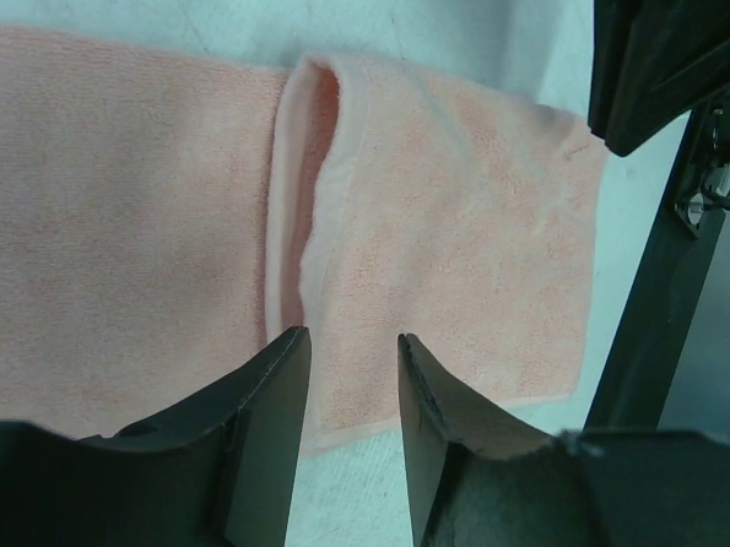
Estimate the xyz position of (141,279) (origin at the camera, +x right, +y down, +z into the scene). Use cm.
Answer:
(-8.7, 0.2, 18.7)

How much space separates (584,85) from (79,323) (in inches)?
13.17

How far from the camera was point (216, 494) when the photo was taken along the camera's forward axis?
0.062m

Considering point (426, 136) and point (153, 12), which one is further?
point (426, 136)

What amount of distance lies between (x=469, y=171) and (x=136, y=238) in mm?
164

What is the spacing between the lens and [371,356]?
9.68 inches

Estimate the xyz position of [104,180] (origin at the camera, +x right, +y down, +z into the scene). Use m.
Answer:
(-0.095, -0.034, 0.176)

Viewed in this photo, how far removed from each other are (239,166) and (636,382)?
0.407m

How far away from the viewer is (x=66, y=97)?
0.167 m

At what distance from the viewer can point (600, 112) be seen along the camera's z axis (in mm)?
233

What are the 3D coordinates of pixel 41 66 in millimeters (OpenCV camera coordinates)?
(-108, -69, 162)

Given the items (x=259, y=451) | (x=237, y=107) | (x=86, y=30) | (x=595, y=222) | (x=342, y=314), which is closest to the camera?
(x=259, y=451)

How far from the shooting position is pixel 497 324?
0.295 metres

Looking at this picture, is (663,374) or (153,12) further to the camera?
(663,374)

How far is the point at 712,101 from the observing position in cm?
42.6

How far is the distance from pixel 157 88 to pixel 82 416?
0.419ft

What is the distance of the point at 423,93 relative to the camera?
224mm

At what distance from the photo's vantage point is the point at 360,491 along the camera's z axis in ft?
0.873

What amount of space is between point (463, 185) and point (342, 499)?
0.182 m

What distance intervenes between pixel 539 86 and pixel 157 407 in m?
0.283

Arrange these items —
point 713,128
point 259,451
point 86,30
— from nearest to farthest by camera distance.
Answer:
point 259,451 → point 86,30 → point 713,128

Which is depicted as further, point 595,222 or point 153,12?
point 595,222

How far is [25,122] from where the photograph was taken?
161mm
